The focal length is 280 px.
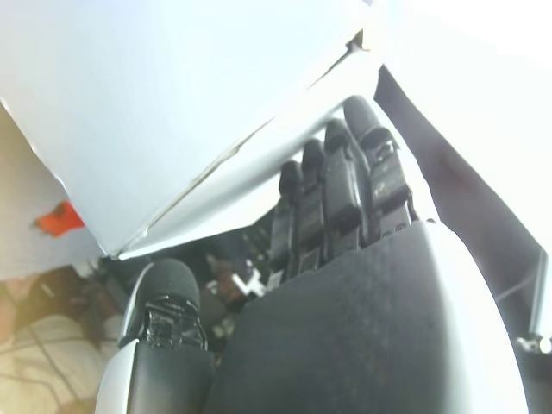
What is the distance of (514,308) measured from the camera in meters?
0.423

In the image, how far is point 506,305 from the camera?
43.0cm

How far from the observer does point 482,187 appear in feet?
1.360

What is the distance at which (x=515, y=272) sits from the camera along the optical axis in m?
0.425
